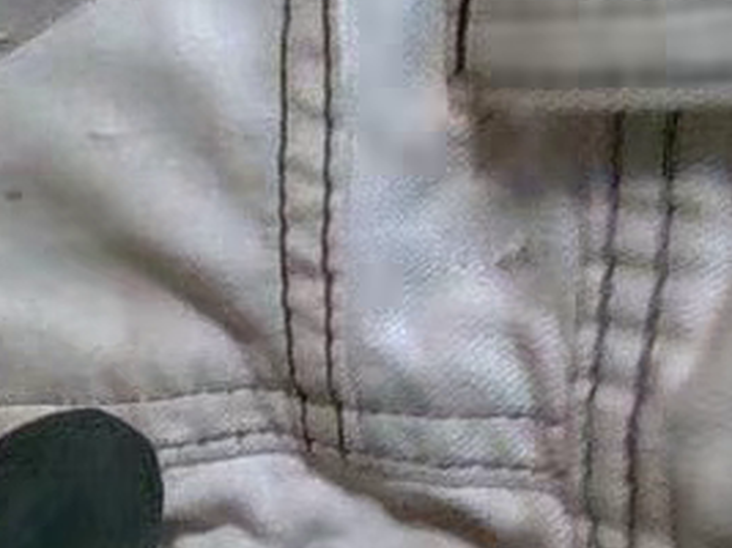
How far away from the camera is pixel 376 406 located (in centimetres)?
11.1

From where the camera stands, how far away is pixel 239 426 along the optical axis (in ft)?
0.36

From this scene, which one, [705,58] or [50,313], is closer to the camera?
[705,58]

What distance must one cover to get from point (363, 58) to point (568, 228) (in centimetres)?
2.5

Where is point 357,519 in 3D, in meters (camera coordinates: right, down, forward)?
(-0.001, 0.026, 0.114)

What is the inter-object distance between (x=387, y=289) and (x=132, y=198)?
0.098 feet

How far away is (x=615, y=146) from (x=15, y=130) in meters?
0.07

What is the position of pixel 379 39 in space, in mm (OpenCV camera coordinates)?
(1, -22, 106)

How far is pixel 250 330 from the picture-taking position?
0.12 metres

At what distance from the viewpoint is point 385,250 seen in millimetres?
110

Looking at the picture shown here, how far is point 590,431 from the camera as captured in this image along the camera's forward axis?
106 mm

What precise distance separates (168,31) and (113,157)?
0.048ft

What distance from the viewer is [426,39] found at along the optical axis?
0.10 m

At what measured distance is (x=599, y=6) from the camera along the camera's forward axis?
9.0cm

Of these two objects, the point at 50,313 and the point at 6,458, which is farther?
the point at 50,313

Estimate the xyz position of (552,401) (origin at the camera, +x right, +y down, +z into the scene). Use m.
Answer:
(0.018, 0.013, 0.107)

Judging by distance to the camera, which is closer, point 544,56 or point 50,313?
point 544,56

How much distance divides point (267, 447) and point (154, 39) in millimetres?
43

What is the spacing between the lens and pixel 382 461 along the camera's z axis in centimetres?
11.2

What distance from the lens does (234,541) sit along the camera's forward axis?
11.3 centimetres
